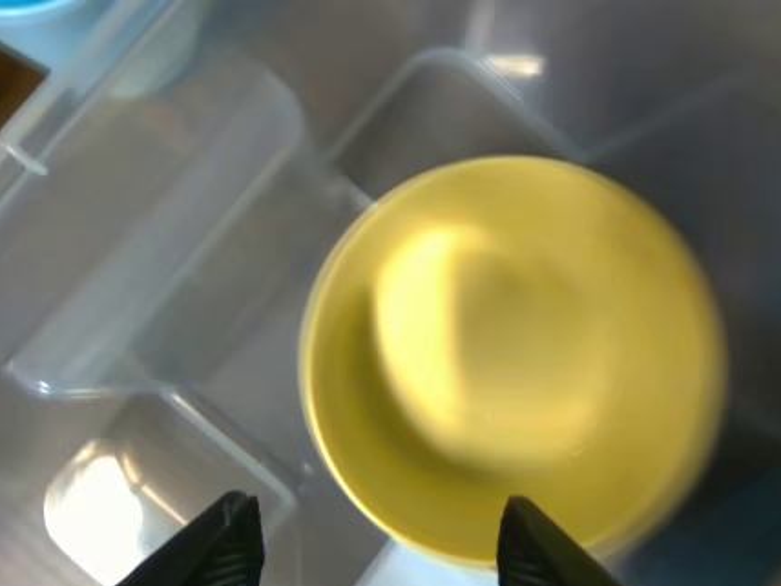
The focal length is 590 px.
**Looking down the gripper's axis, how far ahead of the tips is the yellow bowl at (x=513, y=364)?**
4.8 inches

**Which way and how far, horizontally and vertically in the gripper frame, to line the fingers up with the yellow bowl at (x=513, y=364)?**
2.0 inches to the right; 1.3 inches down

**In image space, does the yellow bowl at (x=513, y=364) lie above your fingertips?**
yes

